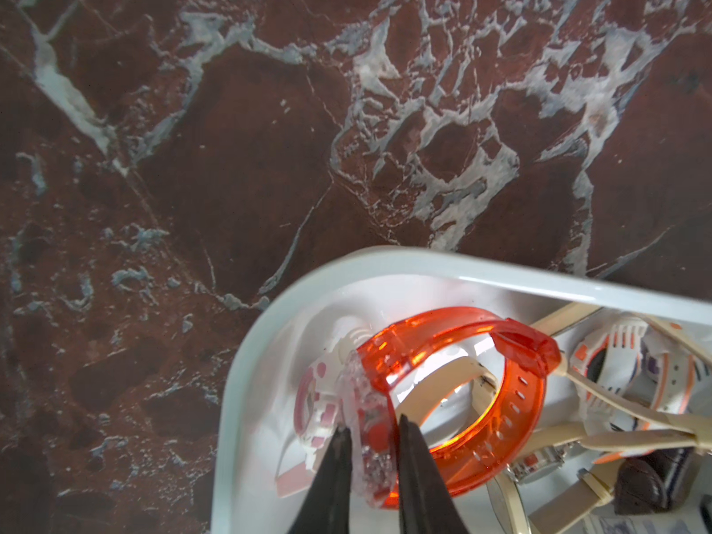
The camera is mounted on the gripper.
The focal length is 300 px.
1. Need depth of the spot at pixel column 434, row 54 from the camera.
12.0 centimeters.
2. What's the z-distance of the spot at pixel column 308, row 262 from the camera?
14.0 centimeters.
3. Camera-to-spot at pixel column 429, row 57 range?
12.0 centimeters.
4. How far into the scene is the spot at pixel column 360, row 134, counting from the camera?
12.7 centimeters.
5. How far does the camera sit from the spot at pixel column 32, row 88?
12.4 centimeters.
6. Work out how far the spot at pixel column 634, row 100 is from the camera's viewpoint.
12.3 centimeters.
7. Based on this photo, what's the distance between the spot at pixel column 32, row 88 and the spot at pixel column 232, row 82?
7.6 centimeters.
